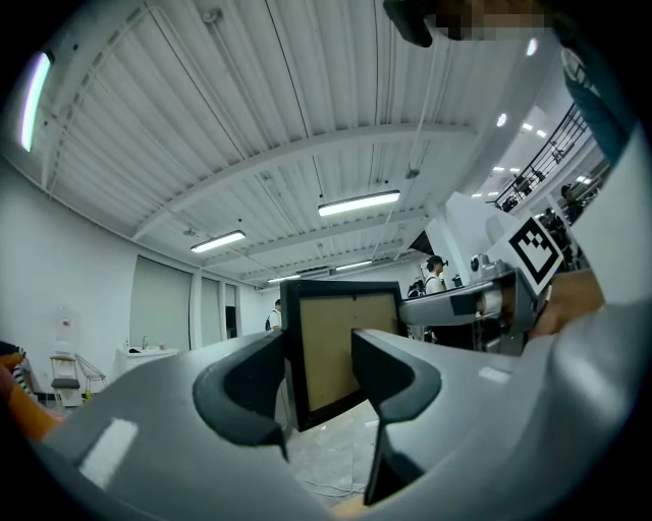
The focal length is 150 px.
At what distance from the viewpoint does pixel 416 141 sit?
1257 millimetres

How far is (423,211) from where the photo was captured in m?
2.971

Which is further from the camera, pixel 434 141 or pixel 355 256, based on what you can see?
pixel 355 256

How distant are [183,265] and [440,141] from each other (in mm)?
5517

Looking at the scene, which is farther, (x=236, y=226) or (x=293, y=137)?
(x=236, y=226)

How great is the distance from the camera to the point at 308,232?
326.0cm

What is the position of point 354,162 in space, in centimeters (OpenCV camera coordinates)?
(40.5, -124.3, 176.1)

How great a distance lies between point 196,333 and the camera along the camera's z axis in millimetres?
2842

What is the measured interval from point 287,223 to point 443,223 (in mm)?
2933

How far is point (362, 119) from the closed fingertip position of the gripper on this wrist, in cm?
190.9

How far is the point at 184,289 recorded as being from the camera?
2.978 meters

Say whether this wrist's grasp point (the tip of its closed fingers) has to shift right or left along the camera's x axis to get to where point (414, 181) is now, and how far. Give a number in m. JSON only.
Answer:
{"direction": "right", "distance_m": 1.533}

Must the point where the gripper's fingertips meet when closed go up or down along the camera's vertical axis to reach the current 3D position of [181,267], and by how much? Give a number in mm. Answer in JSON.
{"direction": "down", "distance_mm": 148}

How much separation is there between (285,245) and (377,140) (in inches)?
100.62

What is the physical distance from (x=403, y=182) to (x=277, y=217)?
221.6cm

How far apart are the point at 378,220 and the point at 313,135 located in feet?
7.282

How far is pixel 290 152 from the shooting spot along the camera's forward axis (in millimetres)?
1311

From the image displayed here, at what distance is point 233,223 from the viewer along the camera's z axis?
2.443m

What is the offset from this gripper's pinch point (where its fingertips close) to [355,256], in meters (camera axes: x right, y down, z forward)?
(0.884, -0.106, 4.035)

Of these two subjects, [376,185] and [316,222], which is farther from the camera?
[316,222]

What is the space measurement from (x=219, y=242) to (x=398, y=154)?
9.926 ft

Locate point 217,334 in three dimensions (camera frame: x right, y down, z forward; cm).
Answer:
(-298.2, 215.4, 361.8)

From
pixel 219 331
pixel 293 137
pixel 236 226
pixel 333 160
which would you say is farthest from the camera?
pixel 219 331

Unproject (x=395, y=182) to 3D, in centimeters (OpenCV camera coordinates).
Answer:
(117.8, -122.9, 218.5)

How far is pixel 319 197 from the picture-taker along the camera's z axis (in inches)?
91.02

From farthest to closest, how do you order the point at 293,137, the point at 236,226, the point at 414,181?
the point at 236,226 > the point at 414,181 > the point at 293,137

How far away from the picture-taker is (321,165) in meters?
1.740
